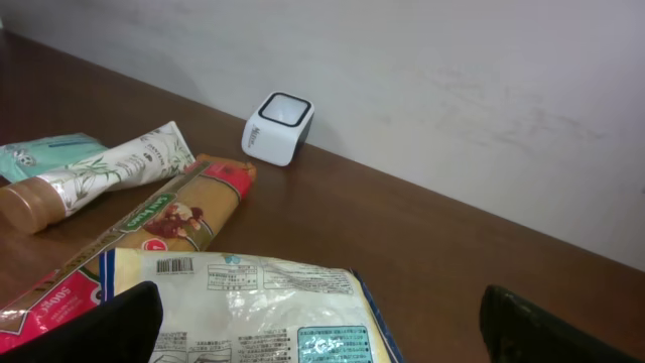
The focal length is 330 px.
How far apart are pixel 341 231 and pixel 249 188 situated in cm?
13.6

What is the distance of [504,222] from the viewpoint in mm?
582

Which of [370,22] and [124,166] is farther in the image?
[370,22]

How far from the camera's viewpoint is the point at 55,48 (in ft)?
2.593

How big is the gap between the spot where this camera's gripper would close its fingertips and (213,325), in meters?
0.179

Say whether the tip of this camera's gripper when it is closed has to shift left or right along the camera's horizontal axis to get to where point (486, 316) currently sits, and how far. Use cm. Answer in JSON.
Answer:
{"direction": "right", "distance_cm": 4.8}

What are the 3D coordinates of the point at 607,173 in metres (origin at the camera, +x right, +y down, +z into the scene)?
(0.460, -0.010, 0.517)

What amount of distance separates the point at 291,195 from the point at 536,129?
40.8 cm

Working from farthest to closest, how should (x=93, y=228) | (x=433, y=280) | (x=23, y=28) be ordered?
(x=23, y=28) → (x=433, y=280) → (x=93, y=228)

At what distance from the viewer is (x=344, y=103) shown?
0.612 m

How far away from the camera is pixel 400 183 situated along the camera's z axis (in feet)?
2.023

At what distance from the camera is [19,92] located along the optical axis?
1.796 ft

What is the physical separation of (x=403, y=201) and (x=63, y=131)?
537 mm

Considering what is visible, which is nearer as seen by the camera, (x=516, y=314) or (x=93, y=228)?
(x=516, y=314)

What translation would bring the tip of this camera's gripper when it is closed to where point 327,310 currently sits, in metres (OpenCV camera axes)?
(0.006, 0.073, 0.175)

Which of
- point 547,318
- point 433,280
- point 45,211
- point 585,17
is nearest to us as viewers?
point 547,318

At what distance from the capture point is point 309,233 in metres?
0.415

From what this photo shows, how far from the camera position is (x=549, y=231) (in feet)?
1.912

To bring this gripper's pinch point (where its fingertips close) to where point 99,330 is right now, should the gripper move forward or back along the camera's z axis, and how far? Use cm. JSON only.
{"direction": "back", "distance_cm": 2.5}

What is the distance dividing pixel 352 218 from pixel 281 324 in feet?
0.775

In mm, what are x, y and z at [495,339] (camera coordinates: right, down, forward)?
(47, 43, 87)

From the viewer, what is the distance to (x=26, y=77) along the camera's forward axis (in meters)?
0.607

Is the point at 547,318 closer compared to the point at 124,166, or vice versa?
the point at 547,318

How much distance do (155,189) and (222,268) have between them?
0.685ft

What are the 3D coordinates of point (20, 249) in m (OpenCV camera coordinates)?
(-0.267, 0.062, 0.289)

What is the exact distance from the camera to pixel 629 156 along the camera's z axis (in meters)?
0.498

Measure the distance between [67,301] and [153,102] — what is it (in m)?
0.524
